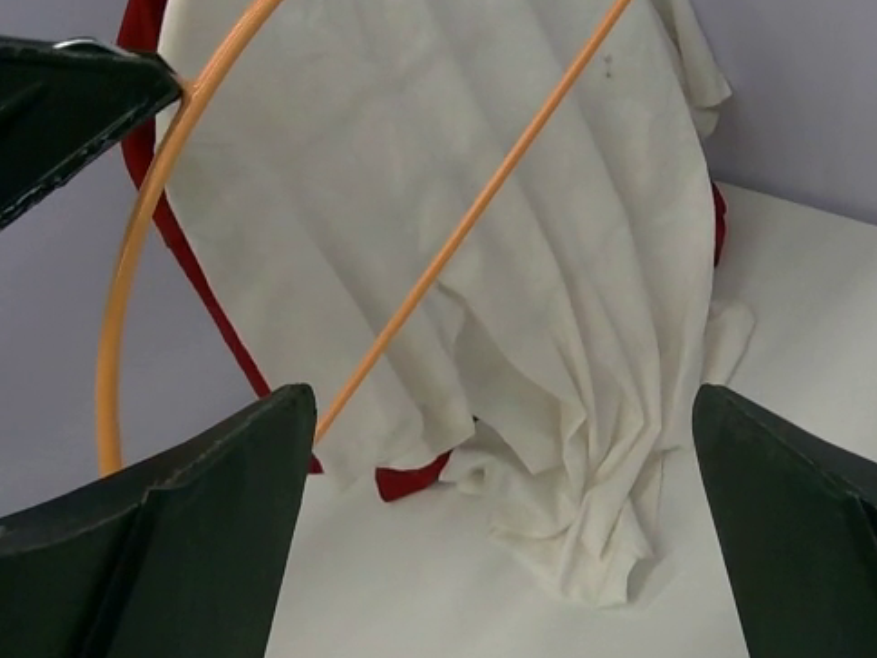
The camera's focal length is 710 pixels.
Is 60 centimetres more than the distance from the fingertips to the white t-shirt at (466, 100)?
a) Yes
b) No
a
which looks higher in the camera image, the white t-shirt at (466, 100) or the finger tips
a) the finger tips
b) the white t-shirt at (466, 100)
b
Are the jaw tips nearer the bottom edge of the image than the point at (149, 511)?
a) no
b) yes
a
